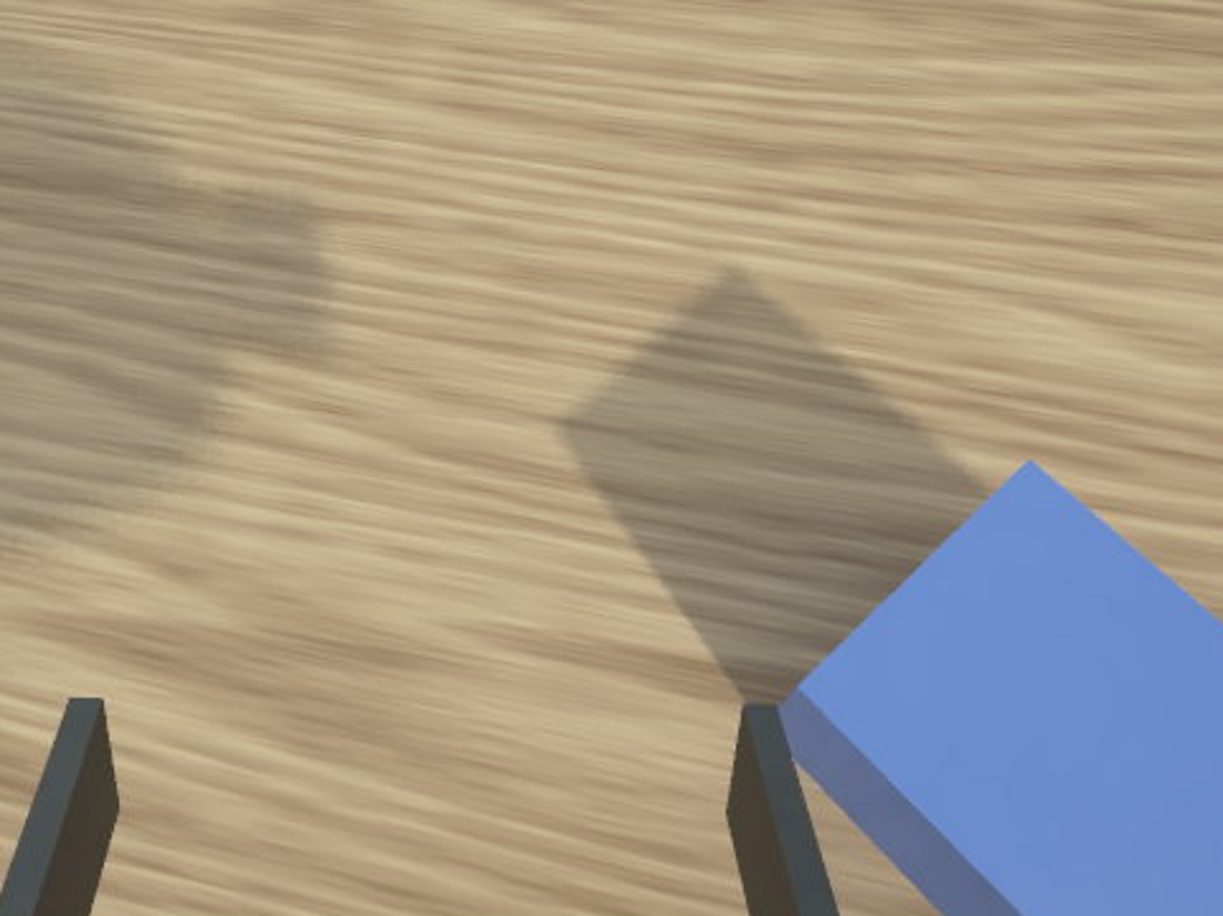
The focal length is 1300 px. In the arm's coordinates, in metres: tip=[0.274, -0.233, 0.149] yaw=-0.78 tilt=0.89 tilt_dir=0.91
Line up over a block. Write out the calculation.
Block: pixel (1044, 726)
Going straight down, the gripper lands at: (526, 800)
Offset right in the image: about 0.087 m
Offset up in the image: about 0.009 m
Image right, in the arm's axes = (cos(yaw), sin(yaw)) = (cos(-0.78), sin(-0.78)) = (0.711, -0.703)
Image up, in the arm's axes = (-sin(yaw), cos(yaw)) = (0.703, 0.711)
Move = offset right * image right + offset up * image up = 0.087 * (0.711, -0.703) + 0.009 * (0.703, 0.711) = (0.068, -0.055) m
New position = tip + move = (0.274, -0.233) + (0.068, -0.055) = (0.342, -0.288) m
Length of the move = sqrt(0.068^2 + (-0.055)^2) = 0.087 m
Lined up before the move (within 0.02 m)? 0.087 >= 0.02, so no
